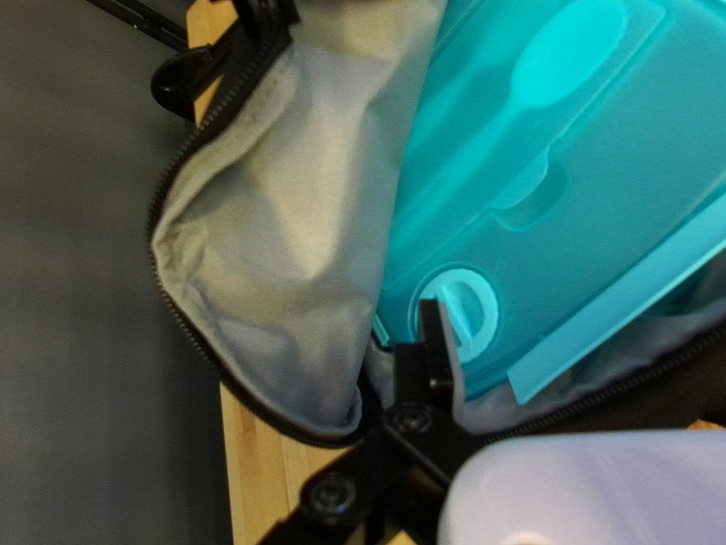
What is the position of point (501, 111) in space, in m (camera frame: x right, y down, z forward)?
(0.062, -0.071, 0.234)

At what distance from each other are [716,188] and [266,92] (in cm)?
15.3

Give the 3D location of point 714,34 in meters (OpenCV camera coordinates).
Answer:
(0.126, -0.085, 0.187)

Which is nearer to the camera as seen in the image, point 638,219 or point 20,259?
point 638,219

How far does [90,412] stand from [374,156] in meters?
0.44

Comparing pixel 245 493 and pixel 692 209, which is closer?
pixel 692 209

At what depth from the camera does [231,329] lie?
0.18 metres

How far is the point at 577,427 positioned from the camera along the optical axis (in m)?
0.19

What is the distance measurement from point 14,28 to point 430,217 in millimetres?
582

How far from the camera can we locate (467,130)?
24.3 cm

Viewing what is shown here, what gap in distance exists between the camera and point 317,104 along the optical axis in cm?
19.6

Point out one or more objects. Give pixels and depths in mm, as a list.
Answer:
- lunch box [646, 151]: 193 mm

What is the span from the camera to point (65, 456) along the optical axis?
19.27 inches

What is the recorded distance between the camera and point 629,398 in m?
0.18

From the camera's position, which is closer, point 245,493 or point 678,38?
point 678,38

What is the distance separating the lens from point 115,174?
24.54 inches

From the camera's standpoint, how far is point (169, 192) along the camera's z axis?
0.542 feet

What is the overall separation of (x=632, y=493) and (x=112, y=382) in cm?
55.9
